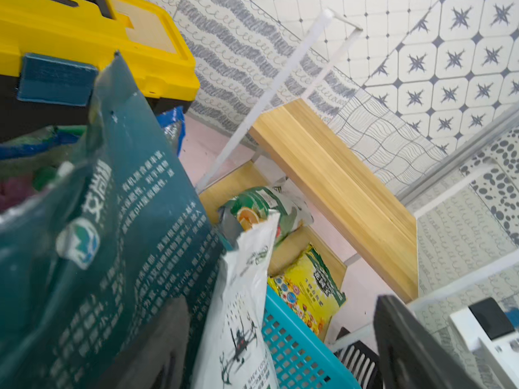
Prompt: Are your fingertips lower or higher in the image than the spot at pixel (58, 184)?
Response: The fingertips are lower in the image.

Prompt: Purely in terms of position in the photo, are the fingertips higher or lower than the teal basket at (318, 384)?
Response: In the photo, the fingertips appear higher than the teal basket at (318, 384).

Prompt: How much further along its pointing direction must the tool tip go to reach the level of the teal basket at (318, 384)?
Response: Close to 4.9 in.

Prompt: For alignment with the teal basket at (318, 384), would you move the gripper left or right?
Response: Right, I think.

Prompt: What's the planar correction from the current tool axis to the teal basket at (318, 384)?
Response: Go 1.8 in right and 11.9 in down.

